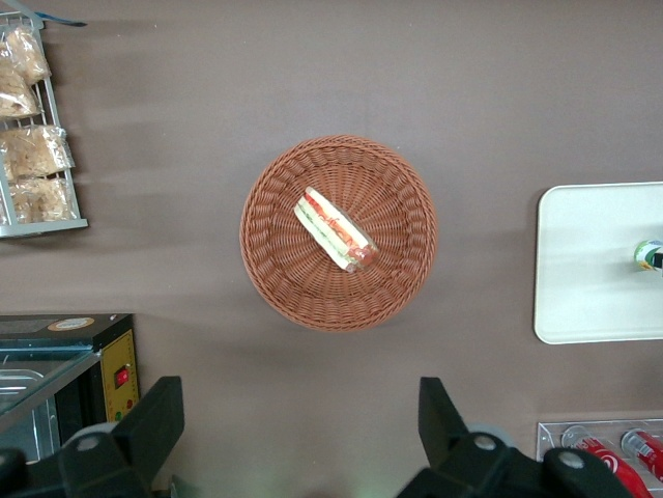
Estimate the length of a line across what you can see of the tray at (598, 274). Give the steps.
Physical size ≈ 25.9 cm
Endpoints: (598, 185), (598, 341)
Size in pixels = 341 − 185 = 156 px
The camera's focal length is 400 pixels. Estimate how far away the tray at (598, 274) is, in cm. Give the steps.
Distance = focal length × physical size / size in pixels = 400 × 25.9 / 156 = 66.4 cm
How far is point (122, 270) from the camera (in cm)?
63.6
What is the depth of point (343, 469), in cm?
69.1
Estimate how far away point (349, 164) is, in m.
0.597
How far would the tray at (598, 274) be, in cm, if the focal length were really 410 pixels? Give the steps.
Distance = focal length × physical size / size in pixels = 410 × 25.9 / 156 = 68.1 cm
